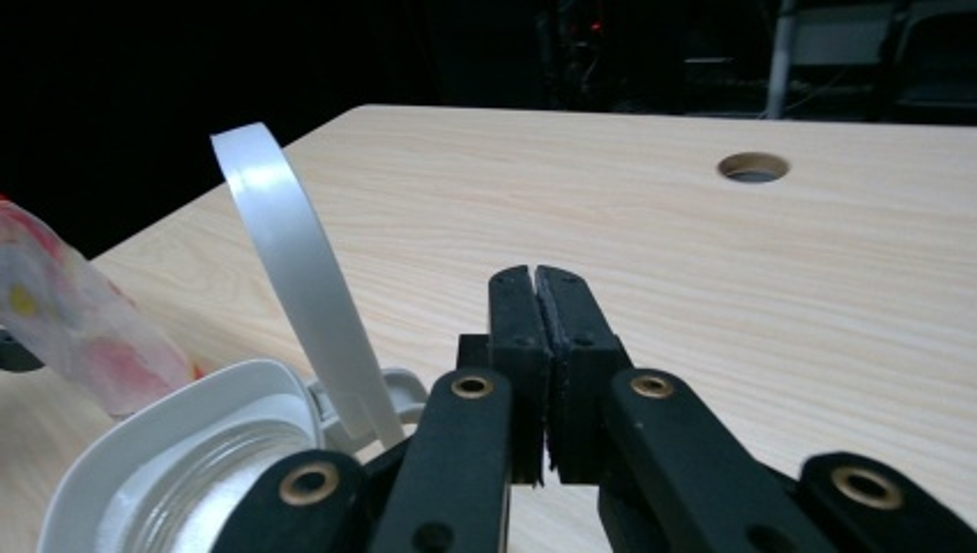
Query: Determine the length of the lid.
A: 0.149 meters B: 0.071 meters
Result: B
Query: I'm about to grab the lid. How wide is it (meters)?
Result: 0.012 meters
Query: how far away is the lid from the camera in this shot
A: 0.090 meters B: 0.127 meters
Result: A
